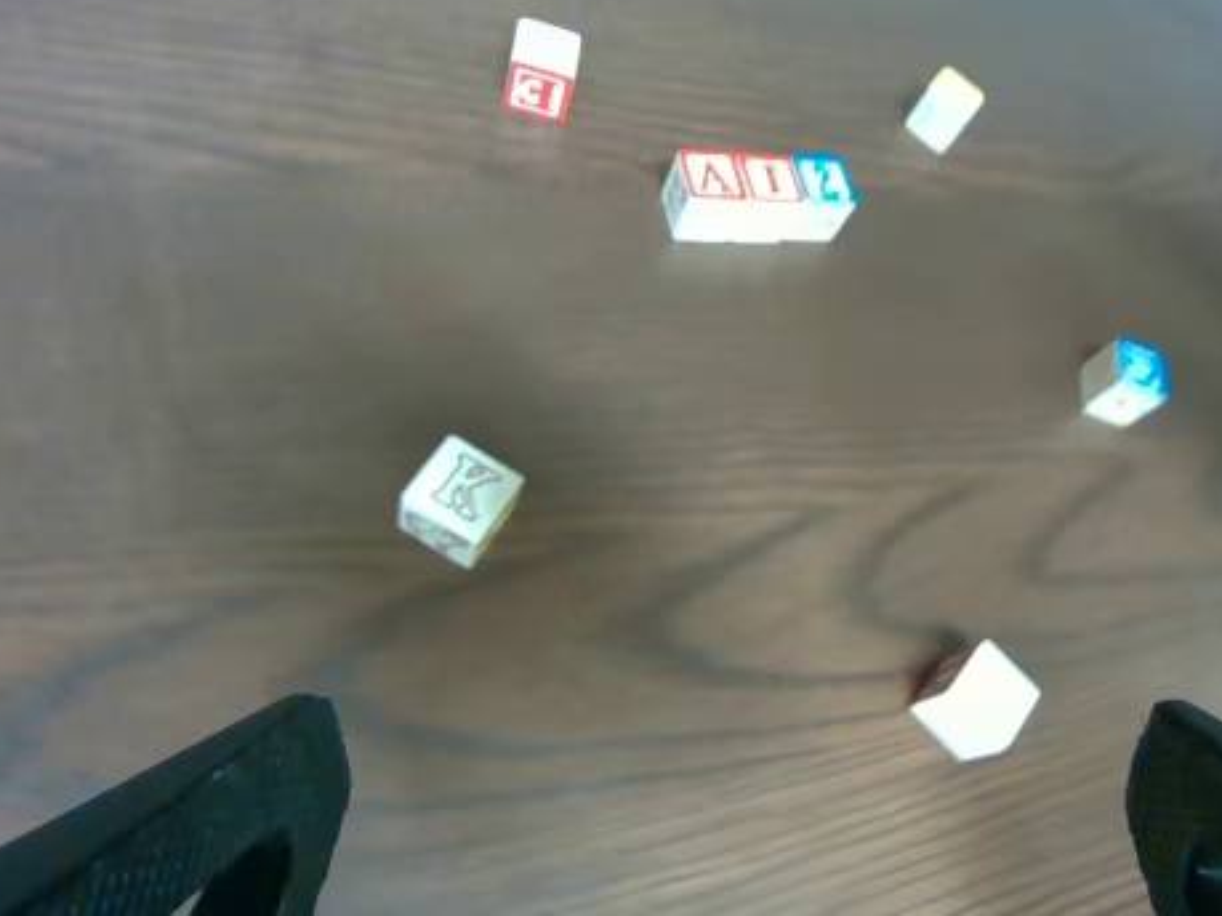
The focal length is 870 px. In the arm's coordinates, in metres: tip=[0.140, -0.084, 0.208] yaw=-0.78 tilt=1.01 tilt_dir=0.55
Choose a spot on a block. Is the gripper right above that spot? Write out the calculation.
Block: pixel (461, 493)
Going straight down, the gripper lands at: (479, 852)
Error right in the picture ≈ -0.024 m
Error up in the picture ≈ 0.108 m
Picture right, in the arm's axes = (cos(yaw), sin(yaw)) = (cos(-0.78), sin(-0.78)) = (0.711, -0.703)
Picture up, in the arm's axes = (-sin(yaw), cos(yaw)) = (0.703, 0.711)
Move = error right · picture right + error up · picture up = -0.024 · (0.711, -0.703) + 0.108 · (0.703, 0.711) = (0.059, 0.094) m
New position = tip + move = (0.140, -0.084) + (0.059, 0.094) = (0.199, 0.010) m
Distance to move = √(0.059² + 0.094²) = 0.111 m
Lined up (within 0.02 m)? 0.111 ≥ 0.02, so no
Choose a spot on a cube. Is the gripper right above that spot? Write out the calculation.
Cube: pixel (1124, 374)
Going straight down, the gripper lands at: (479, 852)
Error right in the picture ≈ 0.283 m
Error up in the picture ≈ 0.227 m
Picture right, in the arm's axes = (cos(yaw), sin(yaw)) = (cos(-0.78), sin(-0.78)) = (0.711, -0.703)
Picture up, in the arm's axes = (-sin(yaw), cos(yaw)) = (0.703, 0.711)
Move = error right · picture right + error up · picture up = 0.283 · (0.711, -0.703) + 0.227 · (0.703, 0.711) = (0.361, -0.038) m
New position = tip + move = (0.140, -0.084) + (0.361, -0.038) = (0.501, -0.122) m
Distance to move = √(0.361² + (-0.038)²) = 0.363 m
Lined up (within 0.02 m)? 0.363 ≥ 0.02, so no
